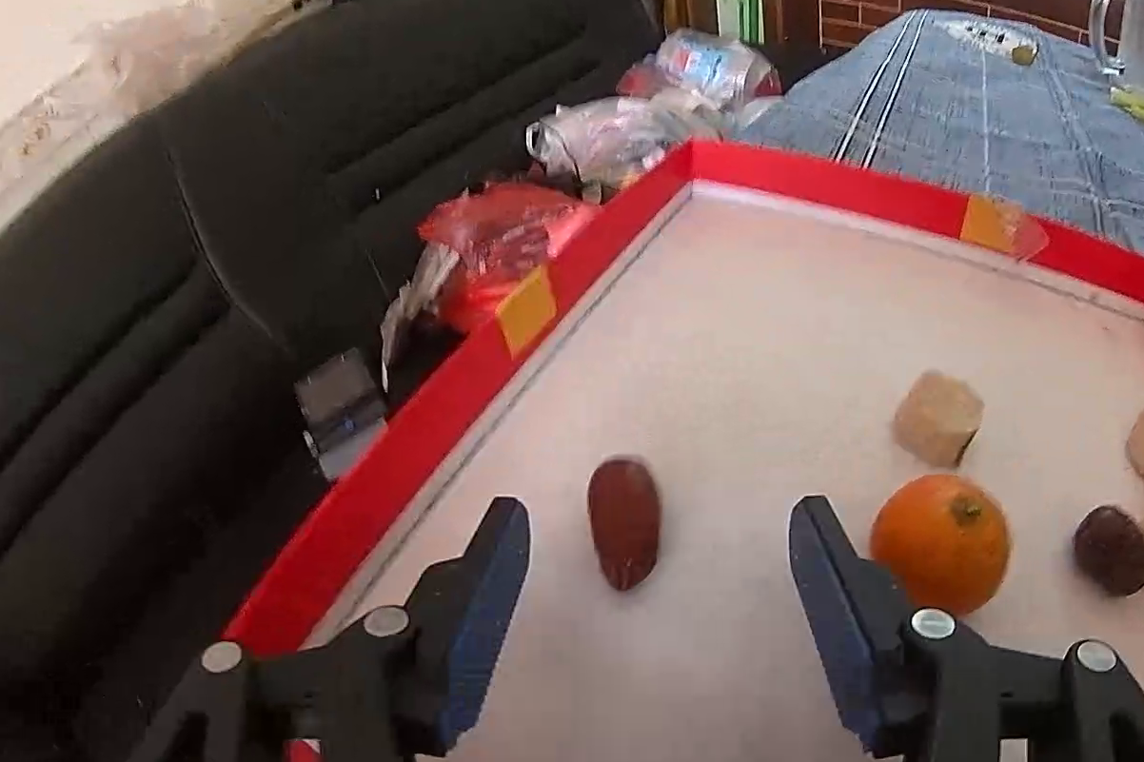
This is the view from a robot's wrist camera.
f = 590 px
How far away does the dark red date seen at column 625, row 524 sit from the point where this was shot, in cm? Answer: 12.6 cm
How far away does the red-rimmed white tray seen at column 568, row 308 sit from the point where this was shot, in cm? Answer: 19.1 cm
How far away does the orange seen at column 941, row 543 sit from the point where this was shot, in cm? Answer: 10.2 cm
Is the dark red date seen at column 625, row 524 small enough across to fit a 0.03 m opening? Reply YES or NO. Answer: YES
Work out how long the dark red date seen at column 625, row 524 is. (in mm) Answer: 31 mm
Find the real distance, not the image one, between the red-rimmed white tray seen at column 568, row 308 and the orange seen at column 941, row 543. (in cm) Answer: 13.4 cm
